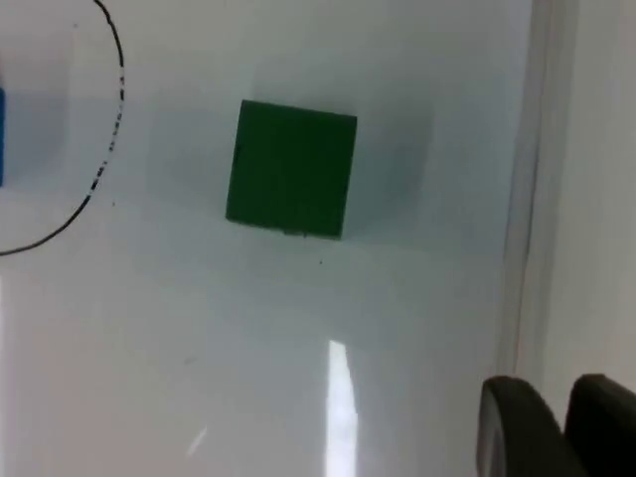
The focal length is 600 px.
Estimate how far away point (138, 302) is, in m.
0.295
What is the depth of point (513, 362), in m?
0.284
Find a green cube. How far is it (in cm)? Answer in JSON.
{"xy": [292, 169], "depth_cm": 24.4}
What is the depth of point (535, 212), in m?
0.288
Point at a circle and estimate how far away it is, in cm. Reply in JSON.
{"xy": [119, 79], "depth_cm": 30.3}
